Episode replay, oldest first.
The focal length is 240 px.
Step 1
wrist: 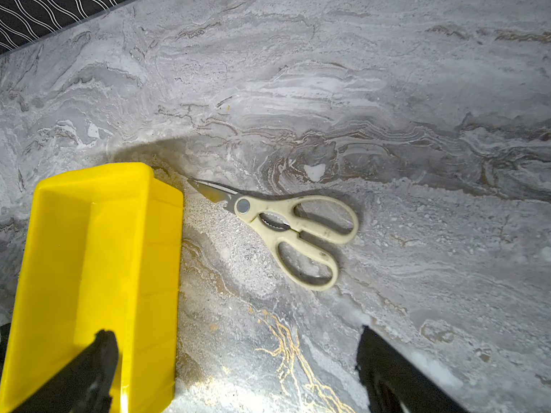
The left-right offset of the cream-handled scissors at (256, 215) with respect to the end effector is 0.019 m right.
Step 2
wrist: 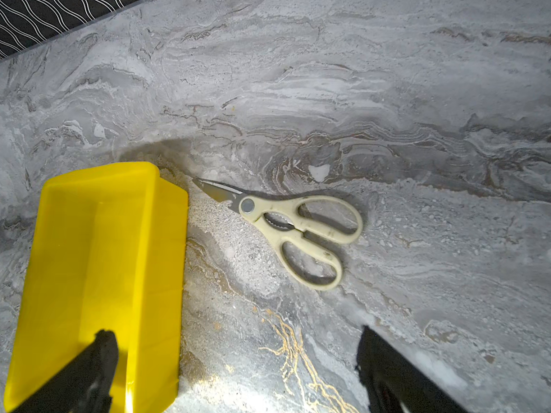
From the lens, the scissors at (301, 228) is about 0.239 m away.
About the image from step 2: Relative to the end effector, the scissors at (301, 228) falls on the right.
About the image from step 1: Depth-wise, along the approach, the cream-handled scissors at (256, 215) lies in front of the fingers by 0.162 m.
